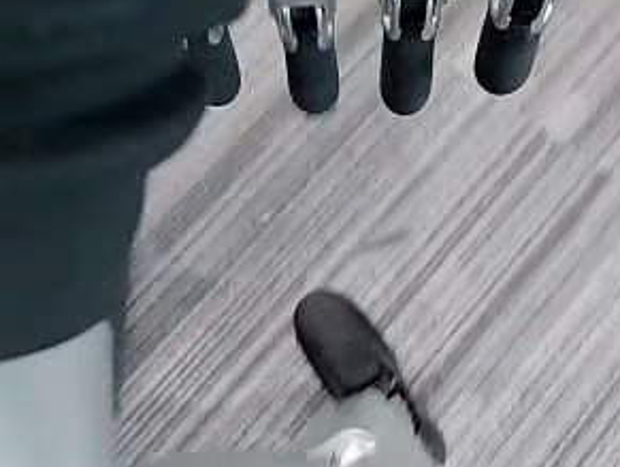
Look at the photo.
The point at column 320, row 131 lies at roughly 67 cm from the camera.
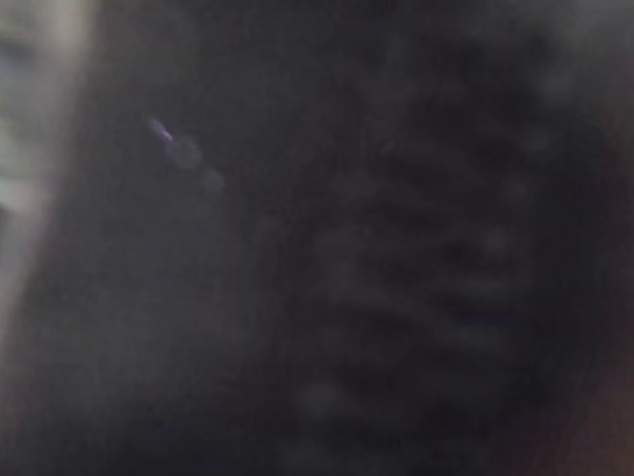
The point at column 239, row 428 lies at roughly 8 cm from the camera.
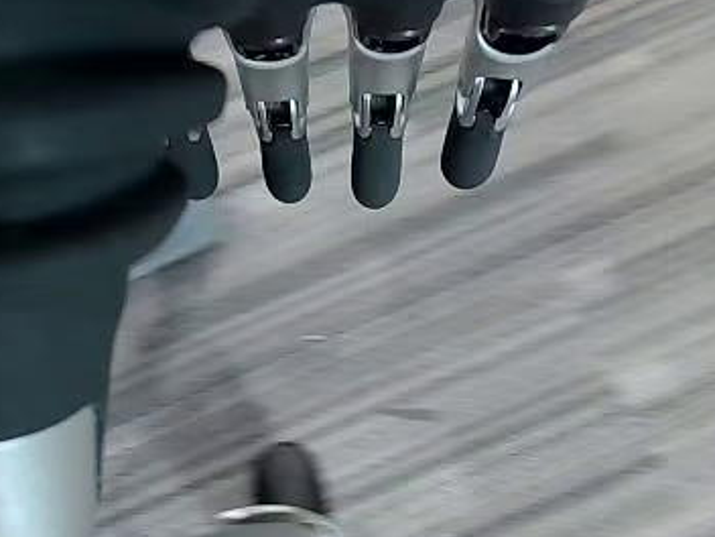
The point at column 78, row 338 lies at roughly 7 cm from the camera.
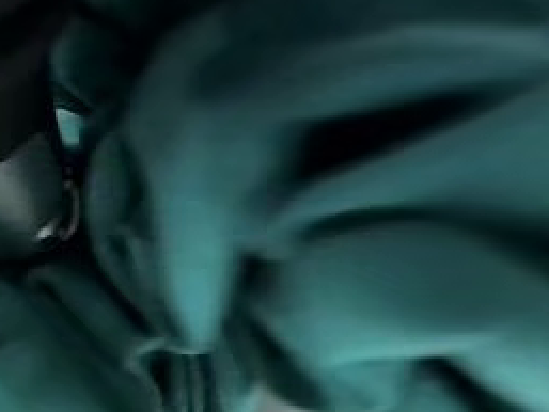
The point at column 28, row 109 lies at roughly 8 cm from the camera.
